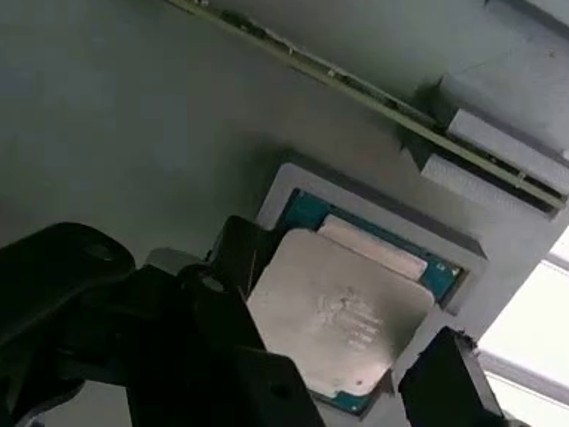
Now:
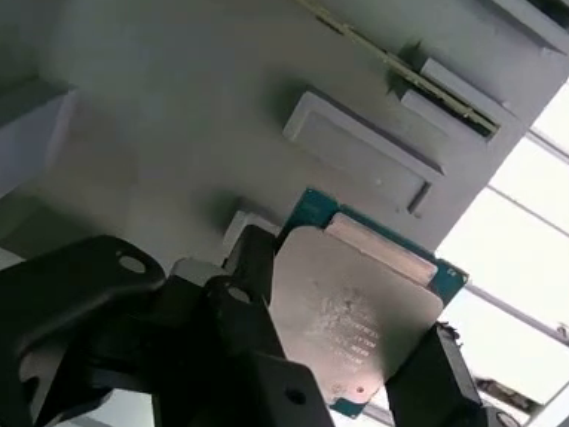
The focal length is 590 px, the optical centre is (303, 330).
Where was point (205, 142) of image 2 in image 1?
[157, 233]
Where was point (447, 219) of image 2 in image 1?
[491, 305]
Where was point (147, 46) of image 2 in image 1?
[63, 117]
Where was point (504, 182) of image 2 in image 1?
[564, 250]
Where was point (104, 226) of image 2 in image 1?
hidden
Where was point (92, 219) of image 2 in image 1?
hidden
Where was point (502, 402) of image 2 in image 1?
out of view
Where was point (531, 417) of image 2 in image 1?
out of view
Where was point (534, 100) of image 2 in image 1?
out of view
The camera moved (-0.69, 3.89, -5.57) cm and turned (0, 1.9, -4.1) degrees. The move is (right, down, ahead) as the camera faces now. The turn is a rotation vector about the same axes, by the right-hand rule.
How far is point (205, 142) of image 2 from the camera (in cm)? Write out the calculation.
In image 1: (157, 233)
Lens distortion: small
Corrected for the turn = (157, 233) rotated by (0, -1.9, 4.1) degrees = (143, 221)
Disparity in y = 221 - 142 = 79 px
Pixels from centre = 221 - 330 = -109 px
Depth = (focal length · move down - pixels from centre · move ahead) / disparity = (590 · 3.89 - (-109) · (-5.57)) / 79 = (2295.1 - 607.13) / 79 = 1687.97 / 79 = 21.4 cm
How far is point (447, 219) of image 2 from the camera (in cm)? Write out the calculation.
In image 1: (491, 305)
Lens distortion: small
Corrected for the turn = (491, 305) rotated by (0, -1.9, 4.1) degrees = (471, 318)
Disparity in y = 318 - 219 = 99 px
Pixels from centre = 318 - 330 = -12 px
Depth = (focal length · move down - pixels from centre · move ahead) / disparity = (590 · 3.89 - (-12) · (-5.57)) / 99 = (2295.1 - 66.84) / 99 = 2228.26 / 99 = 22.5 cm
